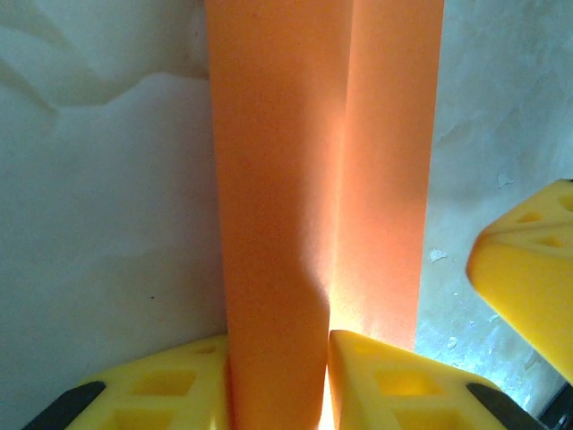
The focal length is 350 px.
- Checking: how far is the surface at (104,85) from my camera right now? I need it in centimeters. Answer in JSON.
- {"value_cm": 6}
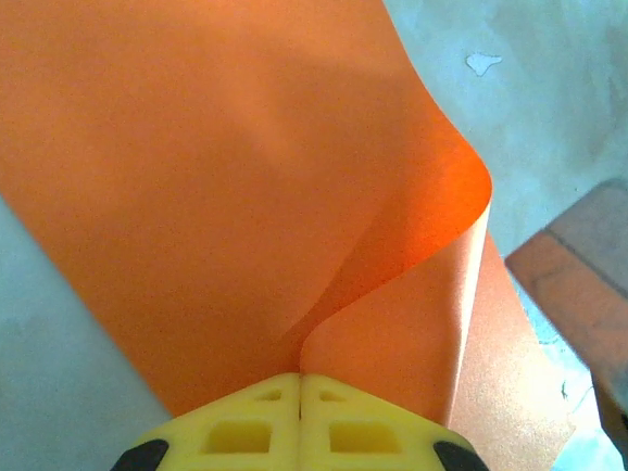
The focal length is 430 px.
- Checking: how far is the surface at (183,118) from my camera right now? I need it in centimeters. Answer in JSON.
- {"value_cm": 8}
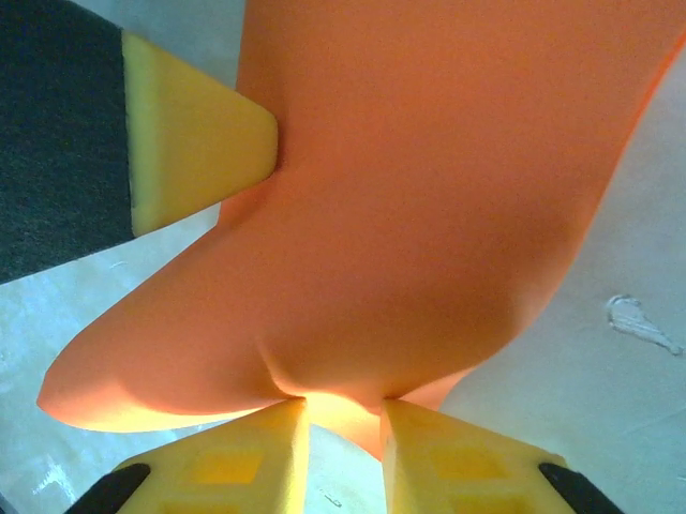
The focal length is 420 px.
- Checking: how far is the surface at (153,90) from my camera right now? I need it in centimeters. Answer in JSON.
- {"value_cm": 7}
